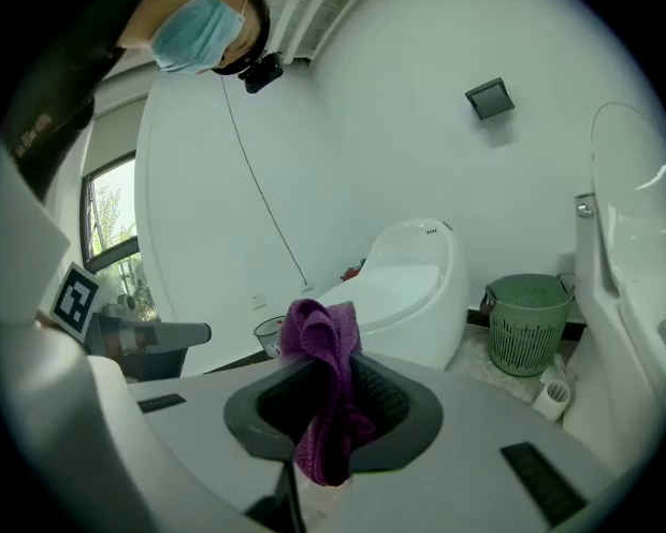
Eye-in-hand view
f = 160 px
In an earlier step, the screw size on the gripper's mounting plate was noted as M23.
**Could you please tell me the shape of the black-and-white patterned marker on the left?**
Square

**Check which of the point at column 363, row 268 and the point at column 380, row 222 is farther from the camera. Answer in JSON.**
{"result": "point at column 380, row 222"}

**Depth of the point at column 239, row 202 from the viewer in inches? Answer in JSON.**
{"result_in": 35.8}

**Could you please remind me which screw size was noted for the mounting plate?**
M23

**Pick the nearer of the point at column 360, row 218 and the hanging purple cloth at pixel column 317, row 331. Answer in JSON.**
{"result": "hanging purple cloth at pixel column 317, row 331"}

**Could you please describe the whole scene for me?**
This is a wide-angle view of a white-walled bathroom, with a gripper in the foreground holding a purple cloth. Behind it are a white toilet, a green perforated basket and another white fixture on the right. A window is on the left, and a person wearing a blue face mask appears at the top.

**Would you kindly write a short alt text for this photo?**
A gripper holds a purple cloth in a bathroom while a person in a face mask leans in from above.

